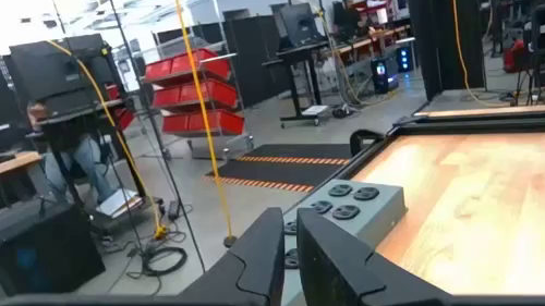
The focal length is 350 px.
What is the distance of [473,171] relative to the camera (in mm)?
535

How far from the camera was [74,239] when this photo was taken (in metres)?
2.103

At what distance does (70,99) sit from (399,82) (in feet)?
14.714

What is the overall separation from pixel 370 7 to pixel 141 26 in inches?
119.34

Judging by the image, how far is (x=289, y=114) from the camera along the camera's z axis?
5094 mm

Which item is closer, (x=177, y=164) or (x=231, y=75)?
(x=231, y=75)

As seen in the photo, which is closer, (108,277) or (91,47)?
(108,277)

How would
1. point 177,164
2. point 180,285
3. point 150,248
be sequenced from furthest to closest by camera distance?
1. point 177,164
2. point 150,248
3. point 180,285

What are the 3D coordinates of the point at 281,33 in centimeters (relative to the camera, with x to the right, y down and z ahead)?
(11.2, -146.4, 435.1)

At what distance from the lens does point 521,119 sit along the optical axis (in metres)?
0.666

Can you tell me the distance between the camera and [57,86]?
7.628ft

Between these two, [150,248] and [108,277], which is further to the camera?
[150,248]

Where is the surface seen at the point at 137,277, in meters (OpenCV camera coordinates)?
(-0.813, 0.752, 2.091)

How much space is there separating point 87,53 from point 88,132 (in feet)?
1.832

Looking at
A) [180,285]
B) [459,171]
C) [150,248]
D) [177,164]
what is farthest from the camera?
[177,164]

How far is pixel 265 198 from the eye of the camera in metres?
2.765

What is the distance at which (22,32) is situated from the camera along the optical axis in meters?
3.614

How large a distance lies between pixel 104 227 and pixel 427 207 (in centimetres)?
268.1

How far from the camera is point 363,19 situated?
15.717 ft

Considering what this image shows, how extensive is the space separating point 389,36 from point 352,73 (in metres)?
0.770

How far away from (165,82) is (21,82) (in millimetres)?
1779

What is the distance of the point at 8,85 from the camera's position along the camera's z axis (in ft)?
7.741

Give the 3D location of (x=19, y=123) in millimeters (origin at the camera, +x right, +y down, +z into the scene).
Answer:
(-1762, -204, 2397)
